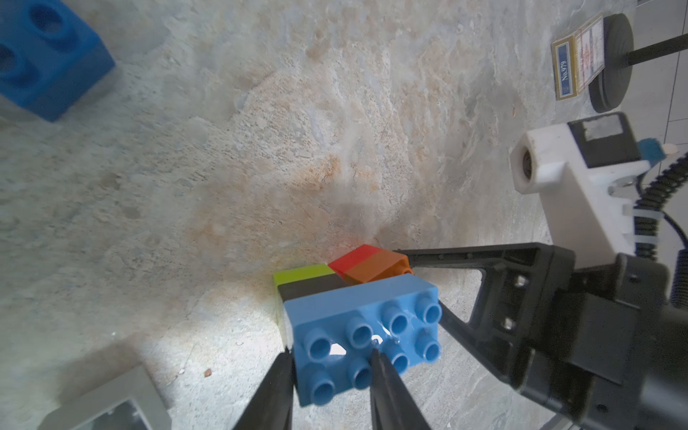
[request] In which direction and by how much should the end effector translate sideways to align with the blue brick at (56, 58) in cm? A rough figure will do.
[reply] left by 8 centimetres
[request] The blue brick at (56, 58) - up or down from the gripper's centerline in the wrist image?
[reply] up
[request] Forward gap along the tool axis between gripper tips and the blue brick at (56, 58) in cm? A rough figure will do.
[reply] about 2 centimetres
